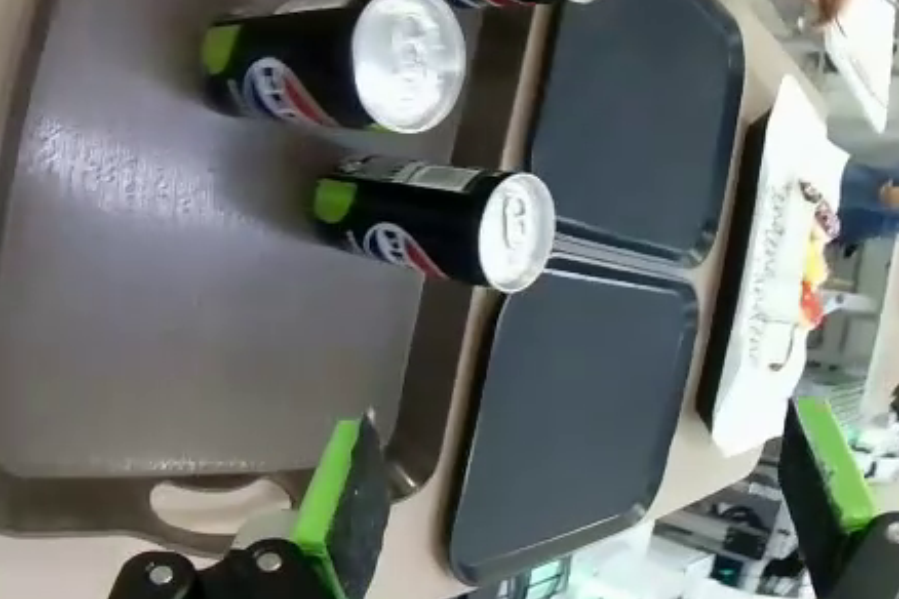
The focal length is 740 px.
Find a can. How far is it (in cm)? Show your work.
Location: (434, 220)
Opposite edges: (428, 275), (438, 166)
Apparent span = √((438 − 428)² + (275 − 166)²) = 109 px
Actual span ≈ 4.8 cm
Depth = focal length × actual span ÷ apparent span = 740 × 4.8 ÷ 109 = 32.6 cm
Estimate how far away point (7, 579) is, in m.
0.241
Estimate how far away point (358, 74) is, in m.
0.238
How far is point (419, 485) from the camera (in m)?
0.434
